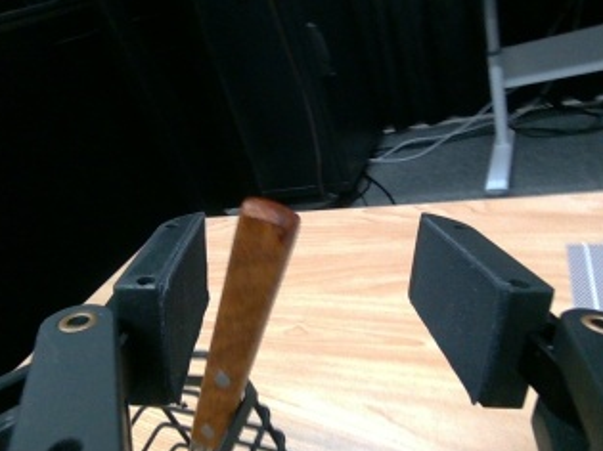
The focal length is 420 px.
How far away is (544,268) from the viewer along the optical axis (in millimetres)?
329

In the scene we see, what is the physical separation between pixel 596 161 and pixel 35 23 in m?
1.775

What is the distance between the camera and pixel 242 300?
0.115 metres

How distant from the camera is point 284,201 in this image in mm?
1742

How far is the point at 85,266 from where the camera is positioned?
46.12 inches

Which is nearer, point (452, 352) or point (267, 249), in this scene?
point (452, 352)

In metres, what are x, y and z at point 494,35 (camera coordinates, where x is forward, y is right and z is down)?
(1.509, 0.674, -0.668)

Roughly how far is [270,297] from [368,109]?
198.0cm

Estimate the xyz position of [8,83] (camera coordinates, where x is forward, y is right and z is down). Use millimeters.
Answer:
(984, -735, -358)

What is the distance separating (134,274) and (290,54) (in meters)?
1.363

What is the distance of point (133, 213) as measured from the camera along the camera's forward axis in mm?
1326

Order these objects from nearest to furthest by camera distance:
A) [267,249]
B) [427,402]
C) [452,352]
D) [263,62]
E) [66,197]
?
[452,352] < [267,249] < [427,402] < [66,197] < [263,62]

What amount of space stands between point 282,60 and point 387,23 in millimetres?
792

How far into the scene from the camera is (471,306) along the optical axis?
0.264 ft

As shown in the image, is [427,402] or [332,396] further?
[332,396]

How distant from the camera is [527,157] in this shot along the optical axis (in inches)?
63.86

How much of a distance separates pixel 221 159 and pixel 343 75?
61.1cm

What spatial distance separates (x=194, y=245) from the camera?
91mm

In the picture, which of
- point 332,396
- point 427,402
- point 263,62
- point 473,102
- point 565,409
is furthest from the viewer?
point 473,102

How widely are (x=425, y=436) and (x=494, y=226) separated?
21.4cm

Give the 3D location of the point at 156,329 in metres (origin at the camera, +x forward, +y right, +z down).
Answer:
(0.071, -0.026, 0.018)

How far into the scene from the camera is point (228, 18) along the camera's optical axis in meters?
1.319

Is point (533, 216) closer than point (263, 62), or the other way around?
point (533, 216)
